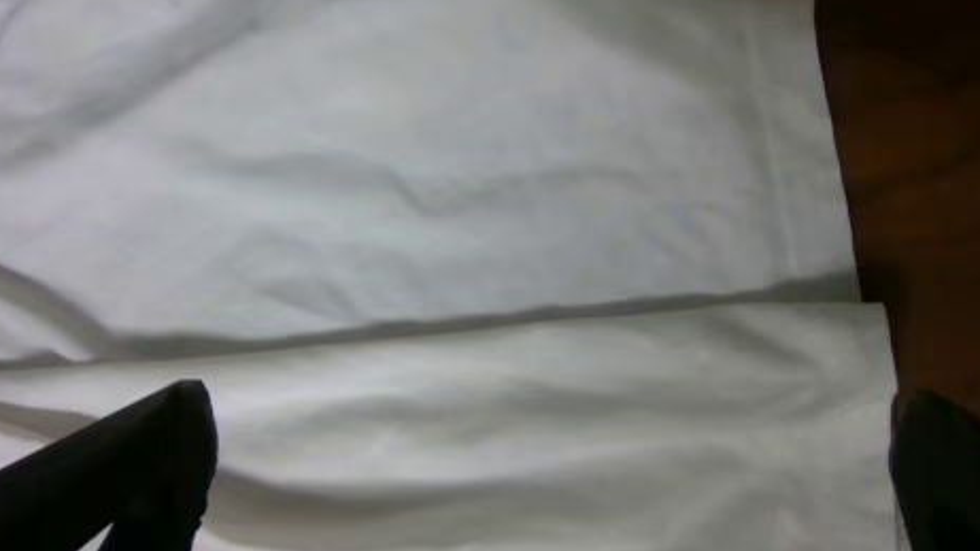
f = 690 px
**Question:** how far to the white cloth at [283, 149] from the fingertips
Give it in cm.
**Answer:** 17.8 cm

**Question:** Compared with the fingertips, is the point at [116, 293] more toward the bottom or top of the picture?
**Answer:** top

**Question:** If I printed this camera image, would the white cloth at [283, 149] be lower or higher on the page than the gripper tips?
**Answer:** higher

